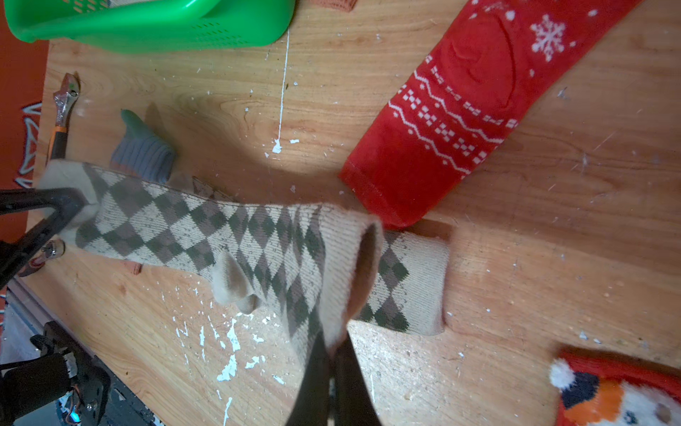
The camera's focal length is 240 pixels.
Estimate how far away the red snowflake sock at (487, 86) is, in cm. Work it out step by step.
True span ≈ 7.9 cm
Edges: (440, 40), (521, 120)
Span in the image = sqrt((521 - 440)^2 + (120 - 40)^2) = 114 px
Depth = focal length * true span / span in the image = 240 * 7.9 / 114 = 16.6 cm
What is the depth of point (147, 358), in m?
0.318
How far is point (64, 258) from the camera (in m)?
0.414
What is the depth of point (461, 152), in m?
0.169
